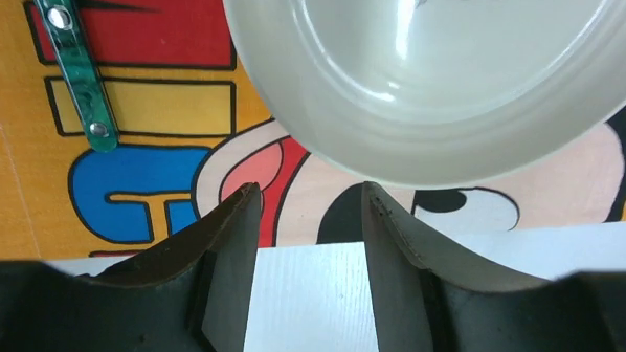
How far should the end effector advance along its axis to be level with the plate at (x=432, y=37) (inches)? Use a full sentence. The approach-axis offset between the TCP and the plate at (x=432, y=37) is 2.6in.
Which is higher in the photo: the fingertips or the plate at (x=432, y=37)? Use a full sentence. In the photo, the plate at (x=432, y=37) appears higher than the fingertips.
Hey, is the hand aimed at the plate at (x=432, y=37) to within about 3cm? No.
